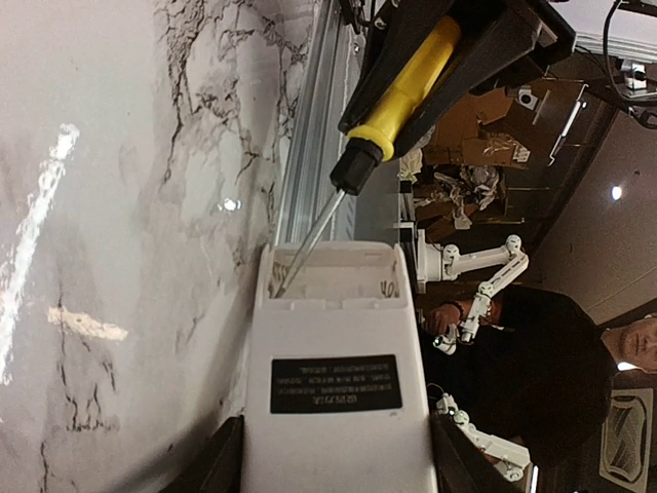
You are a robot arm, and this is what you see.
Taking depth into account, point (274, 276) and the remote at (334, 382) are 4.6 cm apart.
Point (237, 148) and point (312, 122) are 8.8 cm apart.
The remote at (334, 382) appears at a camera distance of 9.4 cm.
The camera's distance to point (134, 38) comes out to 6.4 cm.
The depth of point (312, 122) is 19.1 cm.
Ranking point (100, 290) and point (220, 79) by depth, the farther comes out as point (220, 79).
Looking through the camera, point (237, 148) is about 11.4 cm away.
